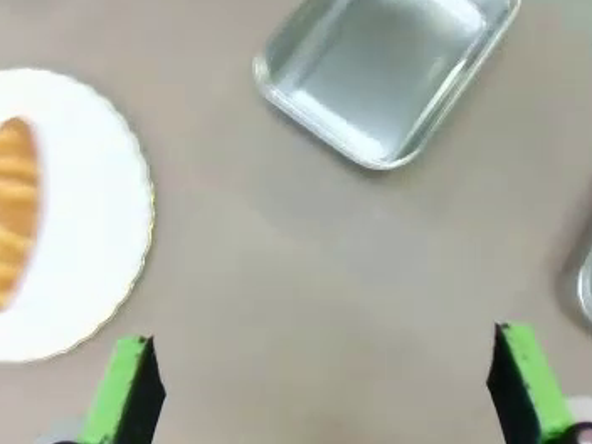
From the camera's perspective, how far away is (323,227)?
17.20 inches

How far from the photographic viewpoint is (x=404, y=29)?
45.5 cm

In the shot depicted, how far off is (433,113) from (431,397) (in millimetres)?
210

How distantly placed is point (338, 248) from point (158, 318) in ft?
0.457

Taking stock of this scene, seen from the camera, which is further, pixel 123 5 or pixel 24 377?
pixel 123 5

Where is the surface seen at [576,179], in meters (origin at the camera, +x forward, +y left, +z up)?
(0.444, -0.221, 0.031)

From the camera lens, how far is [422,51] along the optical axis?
45.3 centimetres

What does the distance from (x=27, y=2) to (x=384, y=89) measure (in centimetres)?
30.6

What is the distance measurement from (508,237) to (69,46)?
375 mm

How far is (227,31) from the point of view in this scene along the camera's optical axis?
454 millimetres

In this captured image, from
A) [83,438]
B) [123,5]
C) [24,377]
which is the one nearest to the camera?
[83,438]

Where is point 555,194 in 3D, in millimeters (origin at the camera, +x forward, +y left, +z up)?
(442, -202, 19)

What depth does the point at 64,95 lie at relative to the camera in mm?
432

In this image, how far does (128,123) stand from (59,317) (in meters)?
0.153

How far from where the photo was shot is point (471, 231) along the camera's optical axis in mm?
439

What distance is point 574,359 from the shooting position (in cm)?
42.8

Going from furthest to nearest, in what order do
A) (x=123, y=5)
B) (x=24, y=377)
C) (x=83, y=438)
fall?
(x=123, y=5) → (x=24, y=377) → (x=83, y=438)

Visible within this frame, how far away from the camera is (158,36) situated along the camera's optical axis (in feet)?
1.484

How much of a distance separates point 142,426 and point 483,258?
13.76 inches

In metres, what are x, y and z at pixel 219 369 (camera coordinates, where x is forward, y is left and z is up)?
(0.423, 0.054, -0.106)

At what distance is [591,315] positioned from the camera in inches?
15.09

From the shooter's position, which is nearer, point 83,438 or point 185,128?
point 83,438
